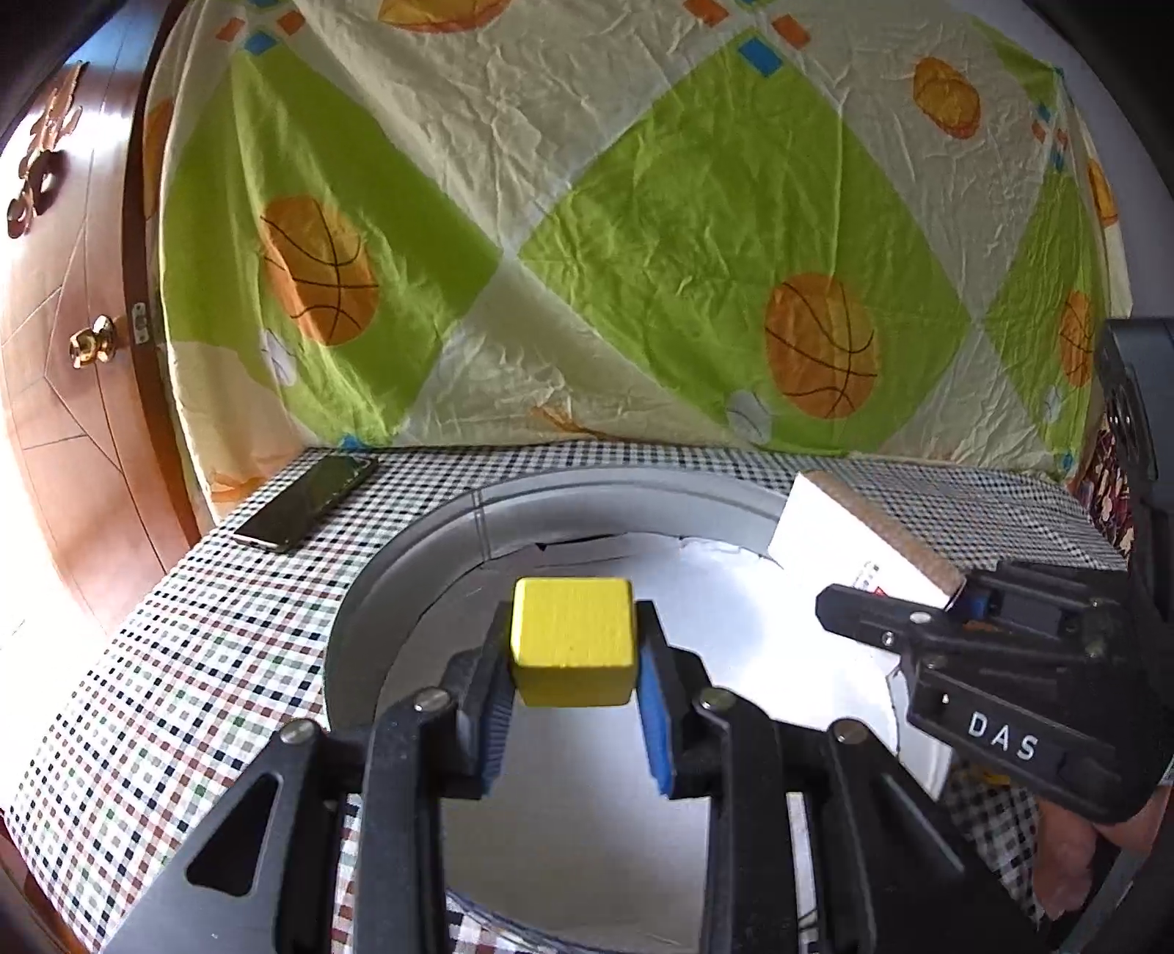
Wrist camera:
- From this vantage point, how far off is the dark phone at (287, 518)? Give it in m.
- 0.33 m.
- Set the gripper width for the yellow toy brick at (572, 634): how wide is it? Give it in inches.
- Best guess: 1 in.
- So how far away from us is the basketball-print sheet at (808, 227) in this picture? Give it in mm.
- Around 326 mm.
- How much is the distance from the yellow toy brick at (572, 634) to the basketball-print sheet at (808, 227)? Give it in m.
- Around 0.43 m, point to point.
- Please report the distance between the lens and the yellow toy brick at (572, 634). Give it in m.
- It's about 0.10 m away.
